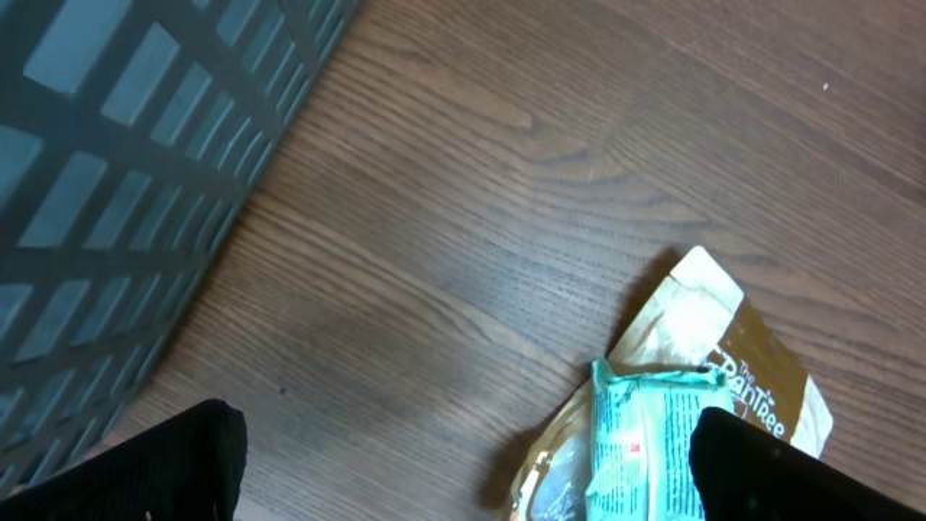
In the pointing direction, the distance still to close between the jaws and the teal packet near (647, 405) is 12.1 cm.
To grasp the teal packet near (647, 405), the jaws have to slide right.
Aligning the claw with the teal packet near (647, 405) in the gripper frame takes 9.8 cm to the right and 10.7 cm down.
